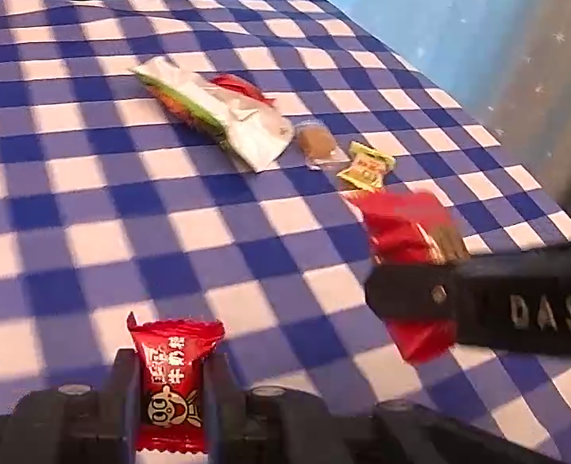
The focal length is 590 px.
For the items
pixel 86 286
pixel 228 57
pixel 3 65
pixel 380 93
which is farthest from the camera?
pixel 380 93

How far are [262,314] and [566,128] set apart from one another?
1101 mm

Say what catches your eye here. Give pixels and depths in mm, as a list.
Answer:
- small red wrapped candy (177, 381): 143 mm

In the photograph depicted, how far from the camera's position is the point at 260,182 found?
353mm

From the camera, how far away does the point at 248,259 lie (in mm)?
306

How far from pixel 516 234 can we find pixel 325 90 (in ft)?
0.599

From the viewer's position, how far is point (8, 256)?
260 mm

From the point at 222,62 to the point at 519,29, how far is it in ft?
2.817

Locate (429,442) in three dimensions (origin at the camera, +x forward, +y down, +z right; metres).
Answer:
(0.084, 0.031, 0.023)

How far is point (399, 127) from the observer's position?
44.9cm

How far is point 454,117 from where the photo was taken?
492 millimetres

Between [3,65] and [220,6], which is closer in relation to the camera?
[3,65]

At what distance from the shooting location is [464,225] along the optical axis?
1.254 feet

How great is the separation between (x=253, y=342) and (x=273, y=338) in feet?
0.033

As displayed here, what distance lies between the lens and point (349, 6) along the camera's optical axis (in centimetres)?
92.2

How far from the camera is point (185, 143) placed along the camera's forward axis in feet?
1.183

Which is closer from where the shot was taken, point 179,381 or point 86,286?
point 179,381

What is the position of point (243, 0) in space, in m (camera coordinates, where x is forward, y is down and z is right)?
(0.548, -0.225, -0.036)
